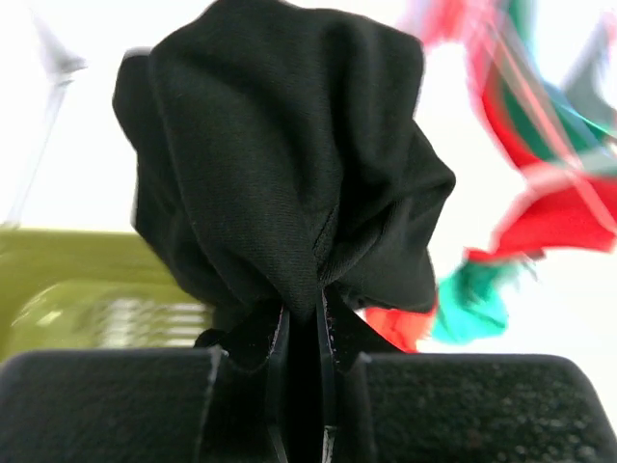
[request] Could you estimate how far the point at 143,296 is from the camera? Report lengths in millimetres. No need to be exact.
[reply] It's about 513 millimeters away.
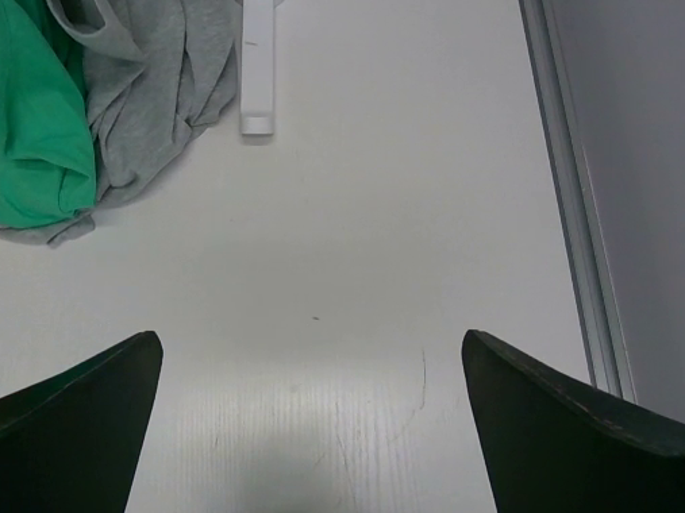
[request] Could you estimate how far the point at 524,489 is from the camera? Report lengths in millimetres. No need to be exact.
[reply] It's about 108 millimeters away.
